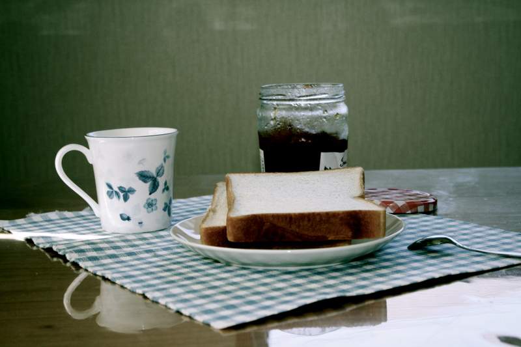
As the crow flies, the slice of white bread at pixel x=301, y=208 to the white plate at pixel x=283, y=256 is 6.3 centimetres.
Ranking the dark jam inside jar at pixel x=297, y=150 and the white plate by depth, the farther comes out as the dark jam inside jar.
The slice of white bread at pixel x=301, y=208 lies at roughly 72.8 centimetres from the camera.
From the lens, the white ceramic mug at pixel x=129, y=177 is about 83.3 centimetres away.
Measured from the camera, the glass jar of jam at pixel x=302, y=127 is 88.8 centimetres away.
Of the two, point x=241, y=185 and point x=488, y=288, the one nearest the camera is point x=488, y=288.
